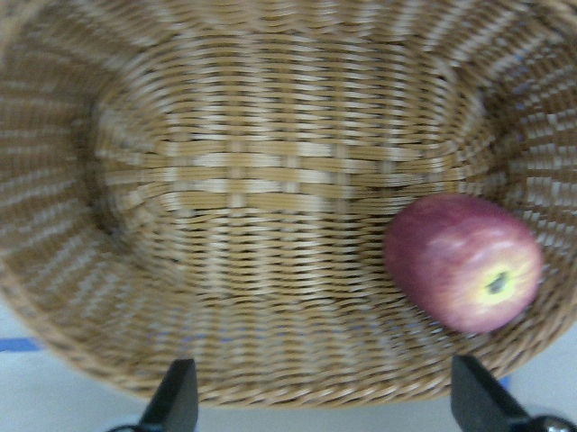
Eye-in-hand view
how far do I still have to push forward to be even with the apple
A) 0.224 m
B) 0.119 m
C) 0.063 m
D) 0.033 m
Answer: C) 0.063 m
Robot, how far up or down in your own frame do you need to shift to line up with the apple?
A) 0.029 m down
B) 0.029 m up
Answer: B) 0.029 m up
How far should the hand move laterally to line up with the apple?
A) 0.078 m to the right
B) 0.078 m to the left
Answer: A) 0.078 m to the right
